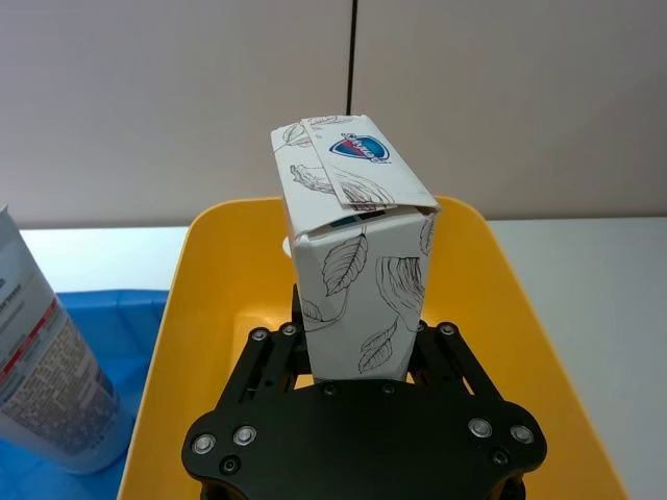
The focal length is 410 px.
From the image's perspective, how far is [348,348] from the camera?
11.6 cm

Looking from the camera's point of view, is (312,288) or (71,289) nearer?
(312,288)

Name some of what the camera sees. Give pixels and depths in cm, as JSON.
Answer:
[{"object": "white-grey boxy pack", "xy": [354, 266], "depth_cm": 9.7}]

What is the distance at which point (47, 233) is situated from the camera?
1.334ft

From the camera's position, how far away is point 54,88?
0.33m

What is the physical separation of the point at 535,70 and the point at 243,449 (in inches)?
15.57

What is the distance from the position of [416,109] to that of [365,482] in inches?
13.86

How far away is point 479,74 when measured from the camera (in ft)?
1.20

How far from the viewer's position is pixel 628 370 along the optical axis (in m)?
0.34

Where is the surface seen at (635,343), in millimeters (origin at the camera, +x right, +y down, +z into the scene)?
(264, 84, 357)

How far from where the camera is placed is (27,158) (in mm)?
376

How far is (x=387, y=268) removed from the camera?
99 mm

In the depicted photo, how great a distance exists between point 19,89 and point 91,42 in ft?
0.26

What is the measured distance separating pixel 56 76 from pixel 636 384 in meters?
0.53

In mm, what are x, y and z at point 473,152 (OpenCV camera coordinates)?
(144, -100, 425)

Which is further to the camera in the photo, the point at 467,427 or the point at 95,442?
the point at 95,442

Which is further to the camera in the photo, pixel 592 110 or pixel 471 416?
pixel 592 110

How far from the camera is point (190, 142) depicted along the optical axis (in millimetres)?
383
